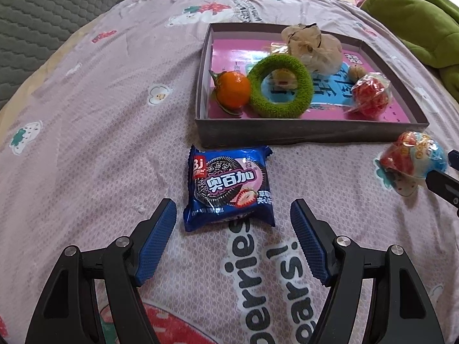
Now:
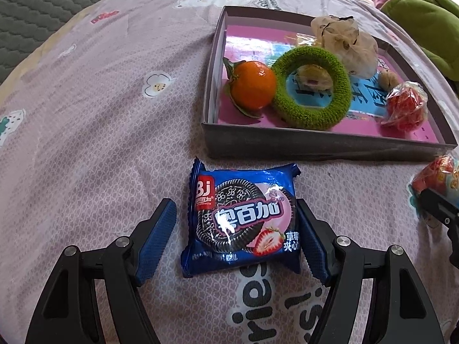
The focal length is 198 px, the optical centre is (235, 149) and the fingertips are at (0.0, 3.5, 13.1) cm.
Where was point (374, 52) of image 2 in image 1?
[338, 52]
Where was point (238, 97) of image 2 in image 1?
[222, 100]
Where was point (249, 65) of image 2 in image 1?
[228, 75]
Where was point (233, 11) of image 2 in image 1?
[218, 27]
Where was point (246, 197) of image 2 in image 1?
[229, 168]
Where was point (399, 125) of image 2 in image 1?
[364, 110]
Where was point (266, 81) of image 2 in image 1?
[242, 86]
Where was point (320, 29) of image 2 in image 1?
[288, 38]
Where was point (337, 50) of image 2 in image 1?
[302, 54]
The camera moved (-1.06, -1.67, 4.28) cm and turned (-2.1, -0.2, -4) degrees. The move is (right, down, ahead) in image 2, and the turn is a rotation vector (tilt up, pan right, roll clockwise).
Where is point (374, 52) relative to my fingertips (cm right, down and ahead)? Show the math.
Same point in image 1: (338, 52)
Lens distortion: too large to triangulate
Depth ≈ 15.4 cm
Right of the camera ≈ 15.0 cm
Down from the camera ≈ -10.4 cm
Offset = (right, down, depth) - fingertips = (15.0, -10.4, 15.4) - (0.0, 3.5, 13.1) = (15.0, -13.9, 2.3) cm
Is that point where the fingertips would close? no
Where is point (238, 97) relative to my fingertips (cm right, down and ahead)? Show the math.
Same point in image 1: (222, 100)
Lens distortion: too large to triangulate
Depth ≈ 14.0 cm
Right of the camera = (x - centre x) · depth / focal length = (238 - 235) · 14.0 / 198 = 0.2 cm
Down from the camera = (y - centre y) · depth / focal length = (97 - 149) · 14.0 / 198 = -3.7 cm
Offset = (right, down, depth) - fingertips = (0.2, -3.7, 14.0) - (0.0, 3.5, 13.1) = (0.2, -7.2, 0.9) cm
Is that point where the fingertips would close? no
